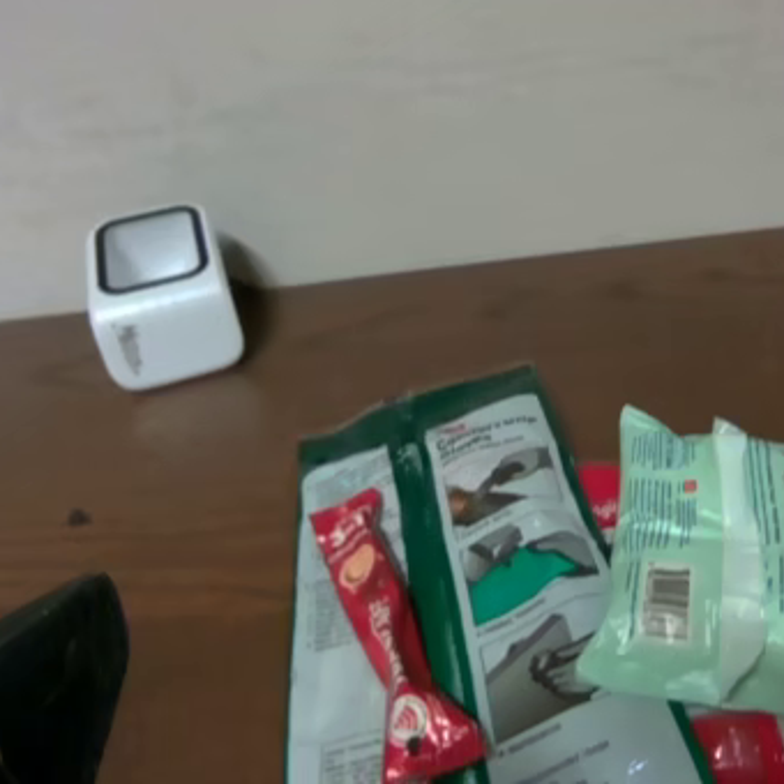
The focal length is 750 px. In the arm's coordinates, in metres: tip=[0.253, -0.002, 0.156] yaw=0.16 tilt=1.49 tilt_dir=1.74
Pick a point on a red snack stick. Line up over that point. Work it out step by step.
Red snack stick: at (436, 745)
Spot straight below the gripper: below the picture
Error right in the picture ~ -0.037 m
Error up in the picture ~ 0.076 m
Picture right, in the arm's axes = (cos(yaw), sin(yaw)) = (cos(0.16), sin(0.16)) = (0.987, 0.159)
Picture up, in the arm's axes = (-sin(yaw), cos(yaw)) = (-0.159, 0.987)
Move = error right * picture right + error up * picture up = -0.037 * (0.987, 0.159) + 0.076 * (-0.159, 0.987) = (-0.049, 0.069) m
Target = tip + move = (0.253, -0.002) + (-0.049, 0.069) = (0.204, 0.067) m
Distance to move = sqrt((-0.049)**2 + 0.069**2) = 0.085 m
Lined up before the move (within 0.02 m)? 0.085 >= 0.02, so no
